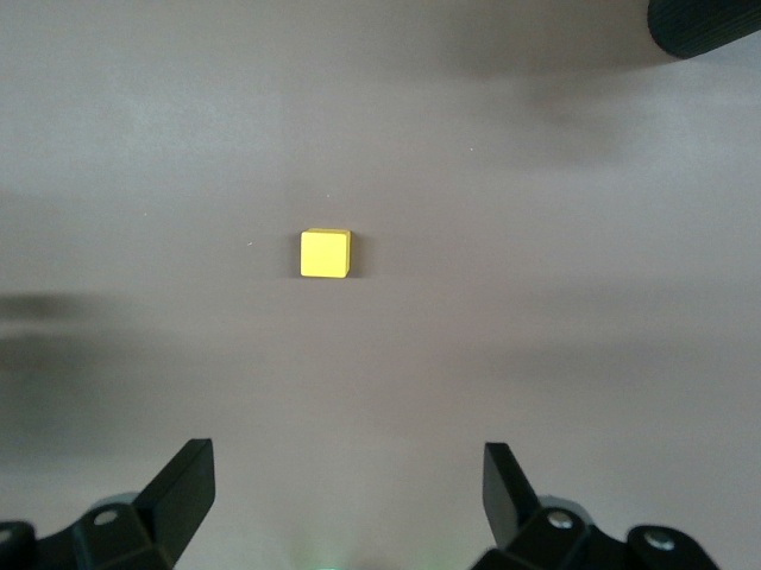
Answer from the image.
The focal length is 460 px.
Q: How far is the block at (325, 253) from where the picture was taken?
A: Close to 51.2 cm.
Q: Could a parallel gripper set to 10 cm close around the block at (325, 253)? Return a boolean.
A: True
